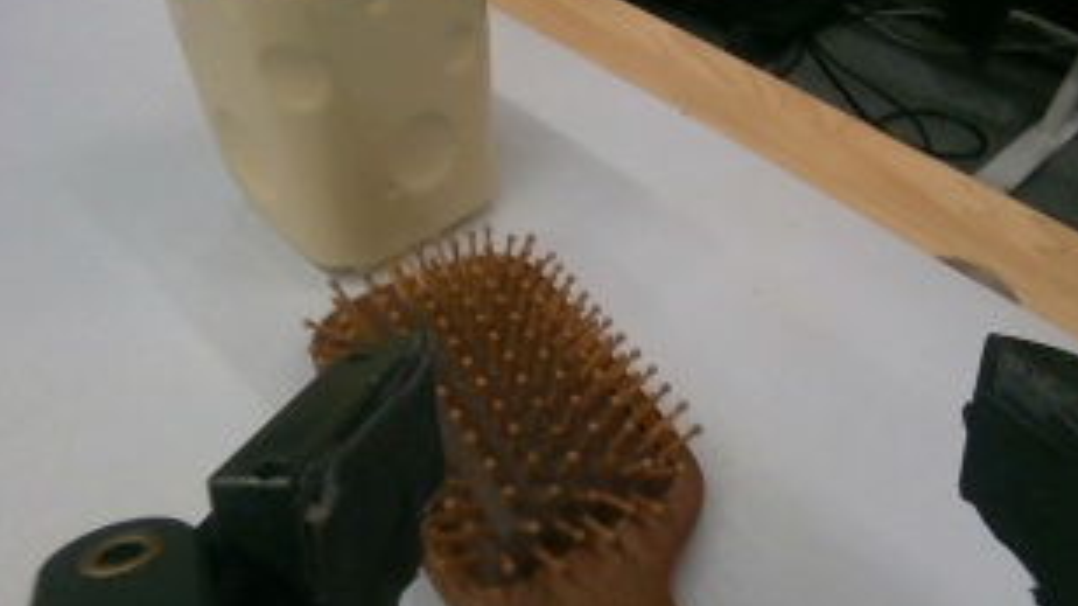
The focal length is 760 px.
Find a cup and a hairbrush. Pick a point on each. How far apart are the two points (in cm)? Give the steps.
Cup: pixel (330, 8), depth ≈ 20.6 cm
Hairbrush: pixel (561, 516), depth ≈ 19.9 cm
Difference in the image plane ≈ 15.0 cm
Depth difference = 20.6 − 19.9 = 0.7 cm
Total distance = √(difference in the image plane² + depth difference²) = √(15.0² + 0.7²) = 15.0 cm
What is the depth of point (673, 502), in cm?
21.2
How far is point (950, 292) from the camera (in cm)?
30.1
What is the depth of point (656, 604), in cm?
19.3
